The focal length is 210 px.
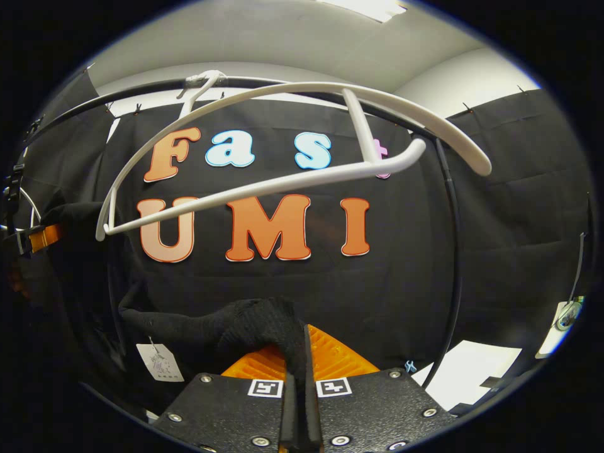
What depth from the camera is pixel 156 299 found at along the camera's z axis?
66.3 centimetres

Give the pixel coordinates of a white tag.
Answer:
(161, 363)

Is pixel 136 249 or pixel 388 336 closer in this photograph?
pixel 136 249

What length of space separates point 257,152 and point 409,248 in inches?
40.14

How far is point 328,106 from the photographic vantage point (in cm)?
113.5

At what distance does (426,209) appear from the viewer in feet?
3.817

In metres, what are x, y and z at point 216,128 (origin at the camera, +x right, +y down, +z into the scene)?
(-0.447, -0.590, 0.880)

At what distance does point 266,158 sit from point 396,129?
109.9cm

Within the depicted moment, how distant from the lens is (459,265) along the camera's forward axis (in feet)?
0.918

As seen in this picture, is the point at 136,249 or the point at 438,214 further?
the point at 438,214

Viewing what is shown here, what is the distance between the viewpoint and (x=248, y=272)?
0.782 m

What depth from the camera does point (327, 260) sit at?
34.76 inches

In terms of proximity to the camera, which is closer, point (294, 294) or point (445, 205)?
point (294, 294)

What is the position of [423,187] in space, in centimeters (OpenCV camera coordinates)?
(83.4, -31.0, 118.6)

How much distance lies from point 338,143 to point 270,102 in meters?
0.515

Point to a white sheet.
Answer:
(477, 369)

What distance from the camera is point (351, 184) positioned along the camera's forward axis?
0.985m

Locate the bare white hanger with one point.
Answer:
(294, 139)

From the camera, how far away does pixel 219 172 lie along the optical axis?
84.6 cm

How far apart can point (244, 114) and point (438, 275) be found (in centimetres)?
160.6
